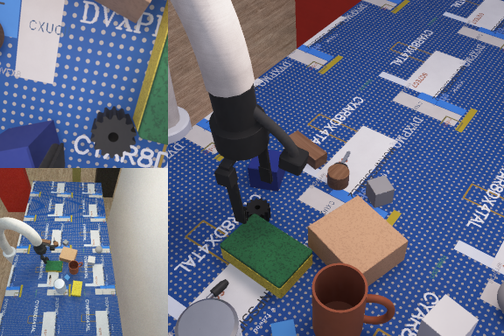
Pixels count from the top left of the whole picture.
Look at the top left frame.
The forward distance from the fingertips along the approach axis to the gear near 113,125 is 1.9 centimeters.
